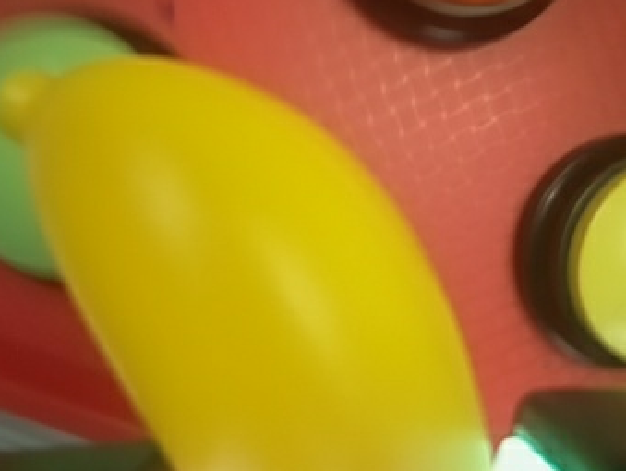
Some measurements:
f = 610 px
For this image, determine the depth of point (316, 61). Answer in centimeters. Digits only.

20.3

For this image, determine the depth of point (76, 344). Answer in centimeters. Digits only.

21.1

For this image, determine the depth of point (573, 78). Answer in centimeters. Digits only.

20.9

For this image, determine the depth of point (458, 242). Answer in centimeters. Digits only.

21.3

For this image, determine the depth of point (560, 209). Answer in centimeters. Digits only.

19.4

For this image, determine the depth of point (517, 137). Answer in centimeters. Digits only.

21.1

